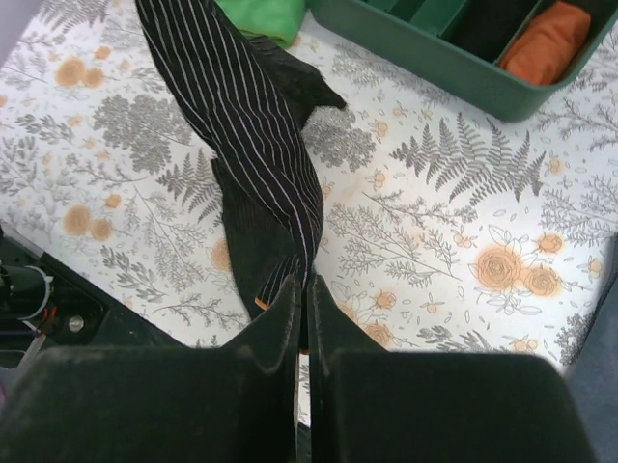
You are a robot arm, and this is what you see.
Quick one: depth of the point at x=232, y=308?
Roughly 42.6 cm.
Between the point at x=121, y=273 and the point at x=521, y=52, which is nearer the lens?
I'd say the point at x=521, y=52.
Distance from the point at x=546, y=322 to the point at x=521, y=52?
The distance is about 25.8 cm.
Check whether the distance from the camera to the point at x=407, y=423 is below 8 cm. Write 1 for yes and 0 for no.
1
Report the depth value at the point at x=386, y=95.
43.4 cm.
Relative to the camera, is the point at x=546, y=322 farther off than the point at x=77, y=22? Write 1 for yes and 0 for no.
0
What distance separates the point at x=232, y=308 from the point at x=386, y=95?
Estimated: 30.0 cm.
